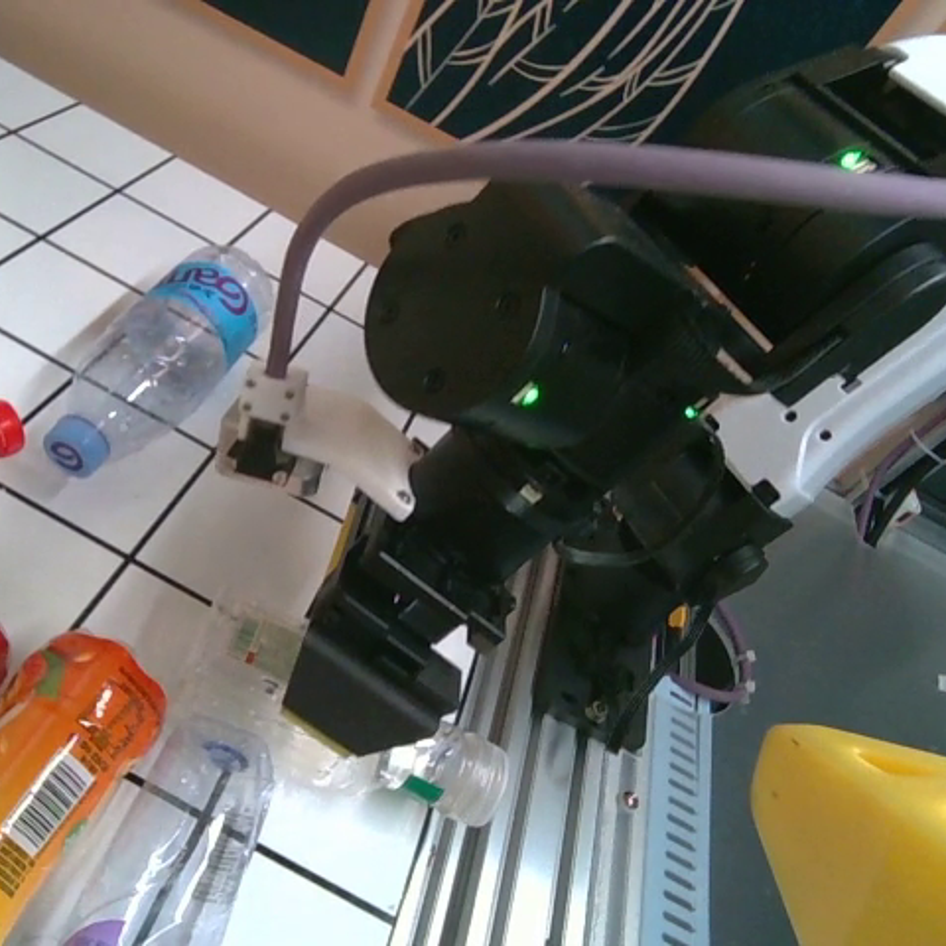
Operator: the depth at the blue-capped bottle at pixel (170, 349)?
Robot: 0.447 m.
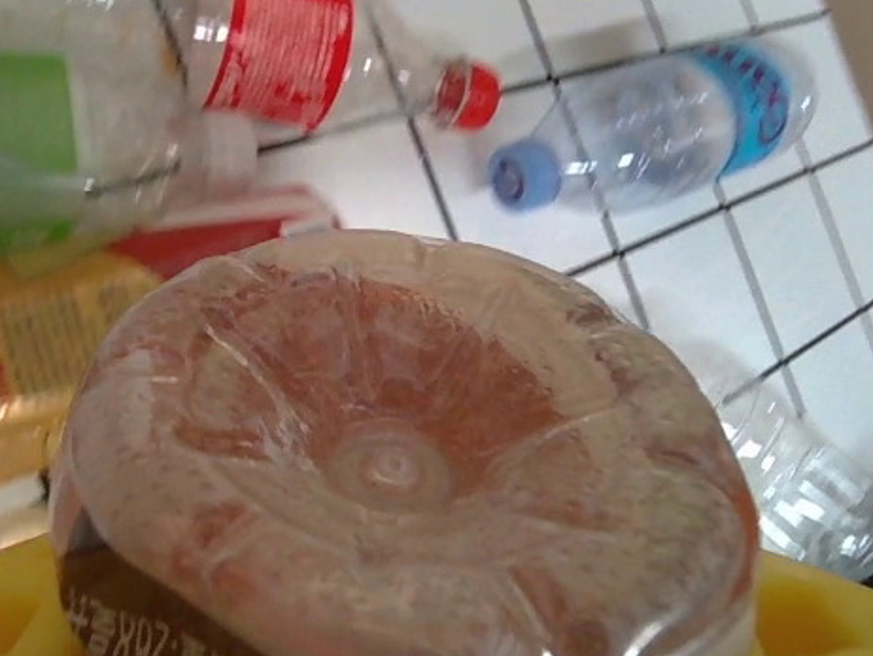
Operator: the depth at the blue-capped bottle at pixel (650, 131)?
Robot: 0.354 m.
